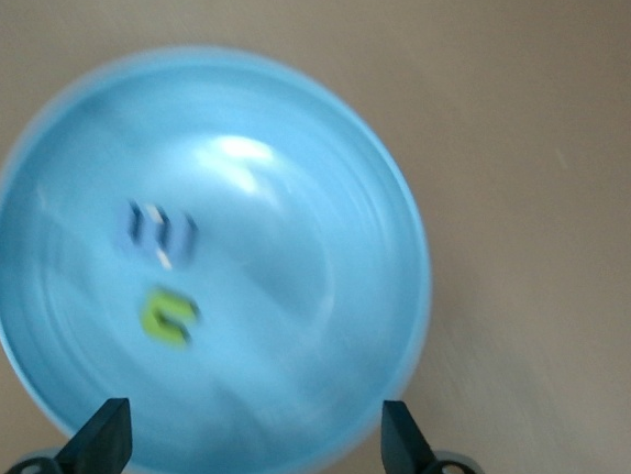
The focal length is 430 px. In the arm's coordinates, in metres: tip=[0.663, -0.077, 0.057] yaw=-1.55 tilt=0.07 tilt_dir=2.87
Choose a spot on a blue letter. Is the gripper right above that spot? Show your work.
Blue letter: pixel (156, 231)
Spot straight below the gripper: (264, 369)
Gap right in the picture ≈ -0.050 m
Gap up in the picture ≈ 0.072 m
Picture right, in the arm's axes = (cos(yaw), sin(yaw)) = (cos(-1.55), sin(-1.55)) = (0.021, -1.000)
Picture up, in the arm's axes = (-sin(yaw), cos(yaw)) = (1.000, 0.021)
Move = gap right × picture right + gap up × picture up = -0.050 × (0.021, -1.000) + 0.072 × (1.000, 0.021) = (0.071, 0.052) m
Target = tip + move = (0.663, -0.077) + (0.071, 0.052) = (0.734, -0.025) m
Distance to move = √(0.071² + 0.052²) = 0.088 m
Lined up (within 0.02 m)? 0.088 ≥ 0.02, so no
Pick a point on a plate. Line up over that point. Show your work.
Plate: pixel (290, 323)
Spot straight below the gripper: (264, 369)
Gap right in the picture ≈ 0.013 m
Gap up in the picture ≈ 0.024 m
Picture right, in the arm's axes = (cos(yaw), sin(yaw)) = (cos(-1.55), sin(-1.55)) = (0.021, -1.000)
Picture up, in the arm's axes = (-sin(yaw), cos(yaw)) = (1.000, 0.021)
Move = gap right × picture right + gap up × picture up = 0.013 × (0.021, -1.000) + 0.024 × (1.000, 0.021) = (0.024, -0.012) m
Target = tip + move = (0.663, -0.077) + (0.024, -0.012) = (0.687, -0.089) m
Distance to move = √(0.024² + (-0.012)²) = 0.027 m
Already lined up (within 0.02 m)? 0.027 ≥ 0.02, so no
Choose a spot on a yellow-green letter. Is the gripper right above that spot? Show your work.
Yellow-green letter: pixel (153, 318)
Spot straight below the gripper: (264, 369)
Gap right in the picture ≈ -0.053 m
Gap up in the picture ≈ 0.029 m
Picture right, in the arm's axes = (cos(yaw), sin(yaw)) = (cos(-1.55), sin(-1.55)) = (0.021, -1.000)
Picture up, in the arm's axes = (-sin(yaw), cos(yaw)) = (1.000, 0.021)
Move = gap right × picture right + gap up × picture up = -0.053 × (0.021, -1.000) + 0.029 × (1.000, 0.021) = (0.028, 0.054) m
Target = tip + move = (0.663, -0.077) + (0.028, 0.054) = (0.691, -0.023) m
Distance to move = √(0.028² + 0.054²) = 0.061 m
Lined up (within 0.02 m)? 0.061 ≥ 0.02, so no
